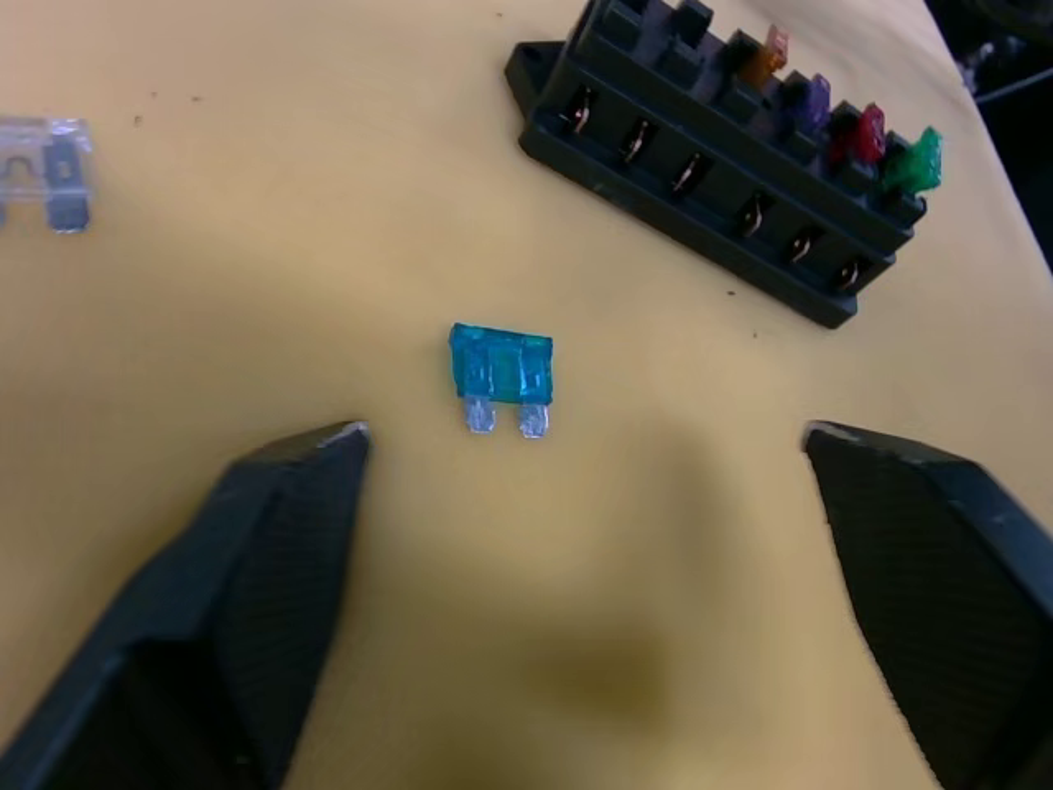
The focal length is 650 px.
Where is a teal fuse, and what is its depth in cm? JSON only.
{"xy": [502, 371], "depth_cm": 11.2}
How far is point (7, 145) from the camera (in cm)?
10.0
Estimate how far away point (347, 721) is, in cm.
8.1
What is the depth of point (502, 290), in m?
0.131
